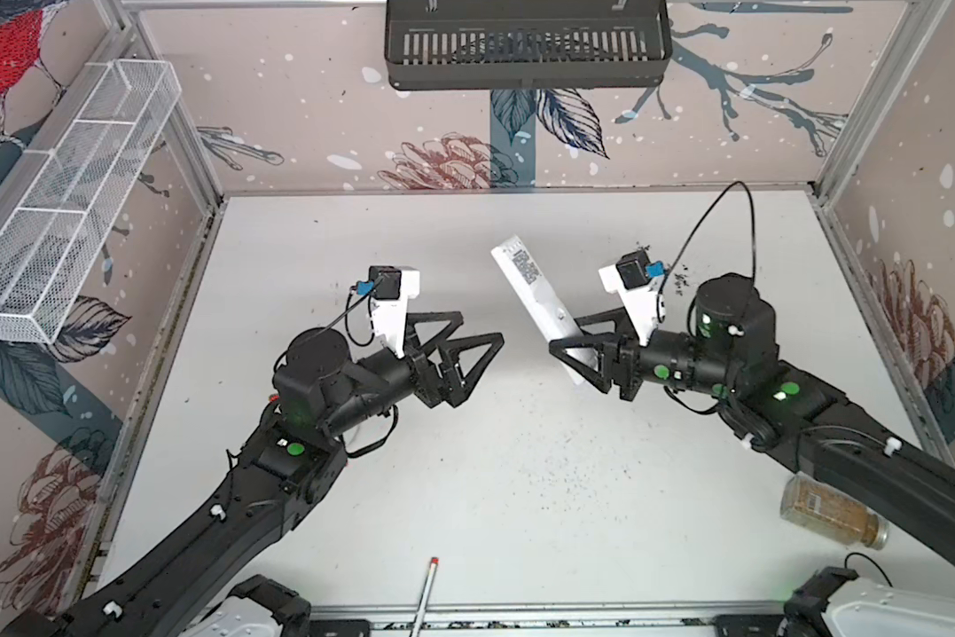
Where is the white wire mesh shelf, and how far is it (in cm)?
(94, 145), 88.3 cm
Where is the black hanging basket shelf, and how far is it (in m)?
(434, 42), 0.977 m
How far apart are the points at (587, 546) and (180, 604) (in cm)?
52.4
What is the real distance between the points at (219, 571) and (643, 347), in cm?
43.7
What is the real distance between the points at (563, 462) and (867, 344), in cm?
53.7
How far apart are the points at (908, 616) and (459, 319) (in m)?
0.510
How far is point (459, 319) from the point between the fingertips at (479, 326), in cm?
5.0
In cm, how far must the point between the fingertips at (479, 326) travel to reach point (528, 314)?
5.7
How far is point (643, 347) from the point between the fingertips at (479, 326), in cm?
18.3
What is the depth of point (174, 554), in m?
0.486
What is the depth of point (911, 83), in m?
1.034
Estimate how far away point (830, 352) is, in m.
1.018
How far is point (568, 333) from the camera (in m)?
0.734
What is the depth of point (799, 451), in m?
0.562
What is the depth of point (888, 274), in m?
1.093
